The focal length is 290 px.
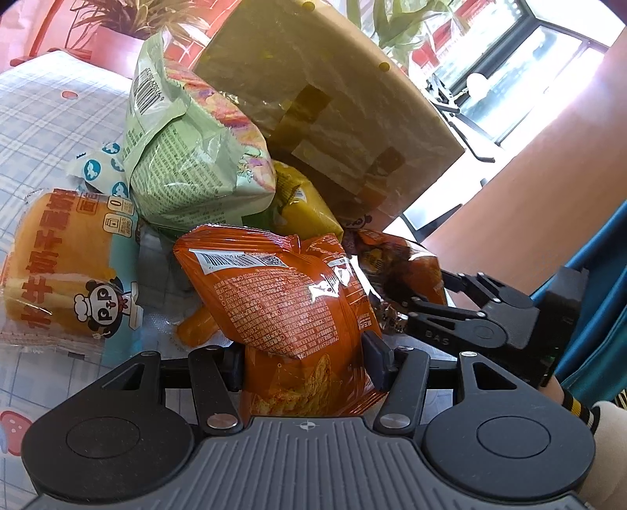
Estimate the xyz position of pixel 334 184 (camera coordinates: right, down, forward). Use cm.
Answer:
(2.8, -8.9, 30.9)

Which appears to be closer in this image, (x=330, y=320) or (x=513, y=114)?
(x=330, y=320)

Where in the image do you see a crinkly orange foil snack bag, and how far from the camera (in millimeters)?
(282,298), 111 millimeters

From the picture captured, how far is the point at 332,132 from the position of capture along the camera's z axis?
0.876ft

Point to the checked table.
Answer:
(43, 118)

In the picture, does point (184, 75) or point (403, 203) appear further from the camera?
point (403, 203)

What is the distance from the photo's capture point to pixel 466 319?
219mm

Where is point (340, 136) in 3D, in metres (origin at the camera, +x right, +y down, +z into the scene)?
(0.031, -0.130, 0.271)

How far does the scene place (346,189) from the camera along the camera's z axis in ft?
1.037

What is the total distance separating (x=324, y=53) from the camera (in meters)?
0.207

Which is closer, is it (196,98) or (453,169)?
(196,98)

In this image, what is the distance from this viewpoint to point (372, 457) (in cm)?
4.8

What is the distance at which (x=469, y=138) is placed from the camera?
1348 mm

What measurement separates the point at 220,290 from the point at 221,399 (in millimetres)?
43

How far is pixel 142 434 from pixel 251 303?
6.1 cm

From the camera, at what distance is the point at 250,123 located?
14.4 cm

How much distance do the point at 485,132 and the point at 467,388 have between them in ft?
6.227

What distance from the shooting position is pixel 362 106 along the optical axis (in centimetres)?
24.9

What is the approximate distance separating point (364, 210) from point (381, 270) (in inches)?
3.53
